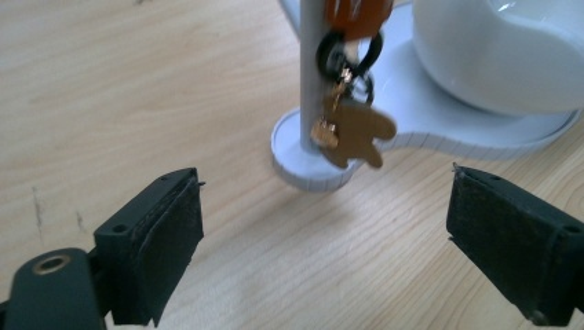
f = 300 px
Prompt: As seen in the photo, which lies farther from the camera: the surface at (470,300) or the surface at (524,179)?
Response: the surface at (524,179)

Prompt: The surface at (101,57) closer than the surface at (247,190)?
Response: no

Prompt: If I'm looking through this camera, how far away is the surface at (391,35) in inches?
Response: roughly 9.9in

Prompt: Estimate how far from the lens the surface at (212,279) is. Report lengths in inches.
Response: roughly 6.4in

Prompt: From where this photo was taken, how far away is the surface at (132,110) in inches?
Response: roughly 8.7in

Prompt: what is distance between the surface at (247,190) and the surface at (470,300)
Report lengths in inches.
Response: roughly 5.5in

